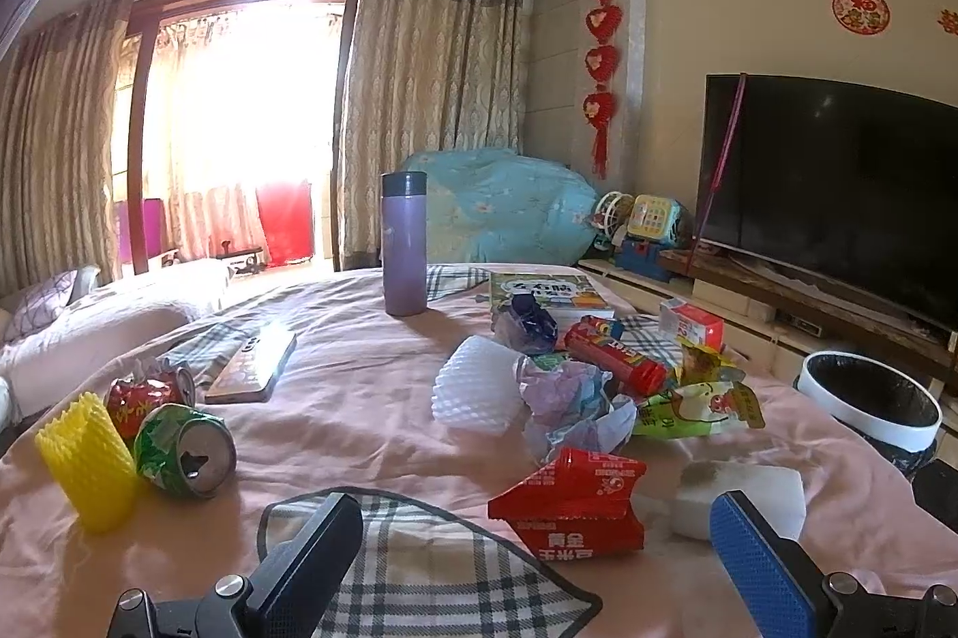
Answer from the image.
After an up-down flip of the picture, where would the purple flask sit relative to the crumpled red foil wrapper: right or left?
Left.

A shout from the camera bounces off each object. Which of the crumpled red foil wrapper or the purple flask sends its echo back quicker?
The crumpled red foil wrapper.

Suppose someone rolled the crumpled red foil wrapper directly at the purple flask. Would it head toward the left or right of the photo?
Left.

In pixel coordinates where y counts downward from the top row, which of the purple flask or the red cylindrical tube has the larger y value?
The red cylindrical tube.

